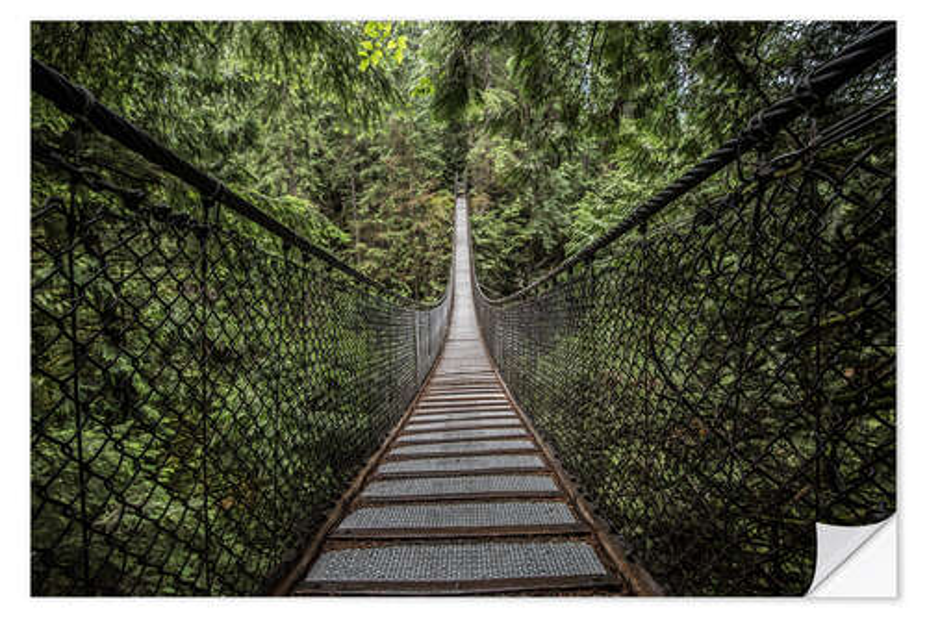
Question: the vertical suspender wire at column 75, row 384, width
[centimeters]
Answer: Somewhere near 0.9 centimeters.

Question: Report the depth value at the vertical suspender wire at column 75, row 384. [centimeters]
Answer: I'd estimate 106.3 centimeters.

